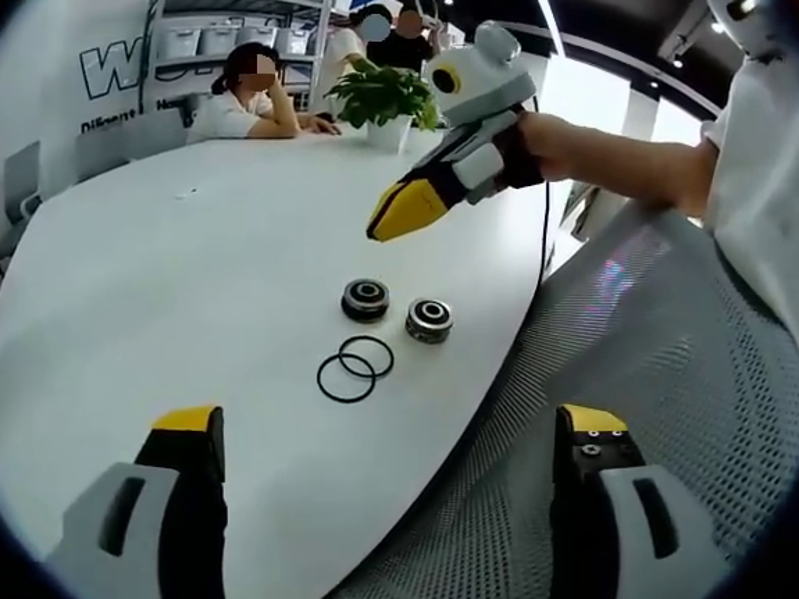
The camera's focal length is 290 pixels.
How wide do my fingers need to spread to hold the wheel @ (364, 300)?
Just about 0.04 metres.
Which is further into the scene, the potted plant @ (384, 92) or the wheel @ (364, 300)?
The potted plant is the farther one.
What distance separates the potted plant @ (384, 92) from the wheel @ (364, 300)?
~0.79 metres
